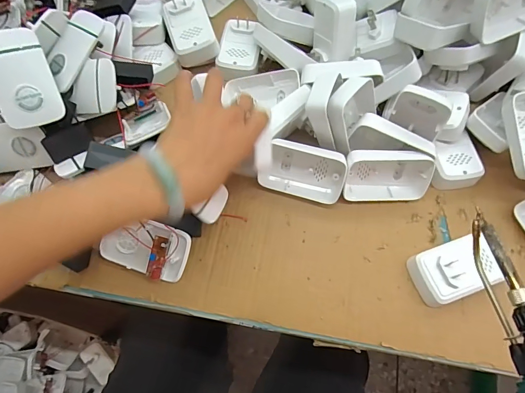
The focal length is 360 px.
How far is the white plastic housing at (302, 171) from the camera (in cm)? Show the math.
Opposite edges: (258, 173), (340, 195)
Actual size ≈ 9.8 cm
Size in the image = √((340 - 258)² + (195 - 173)²) = 85 px
Depth = focal length × actual size / size in the image = 360 × 9.8 / 85 = 41.5 cm
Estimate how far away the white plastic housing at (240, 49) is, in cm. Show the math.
Opposite edges: (237, 19), (237, 78)
Actual size ≈ 7.9 cm
Size in the image = 78 - 19 = 59 px
Depth = focal length × actual size / size in the image = 360 × 7.9 / 59 = 48.2 cm
